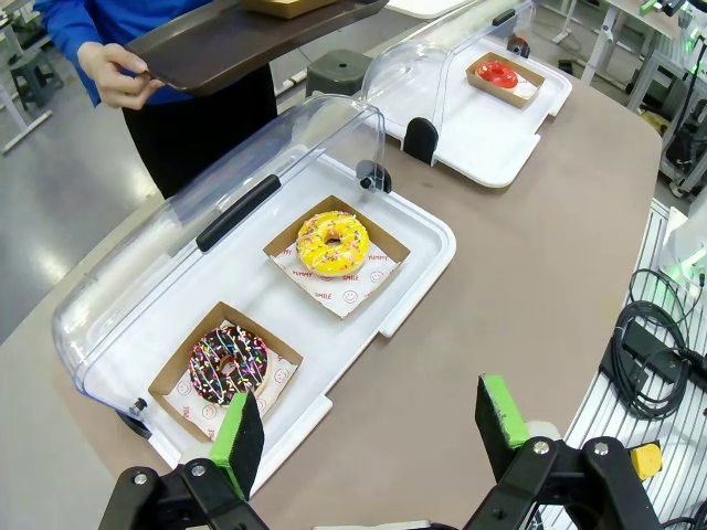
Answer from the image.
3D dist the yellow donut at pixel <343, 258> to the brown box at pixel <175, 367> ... 10 inches
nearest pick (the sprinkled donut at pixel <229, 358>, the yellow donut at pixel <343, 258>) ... The sprinkled donut
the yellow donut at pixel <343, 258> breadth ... 4 inches
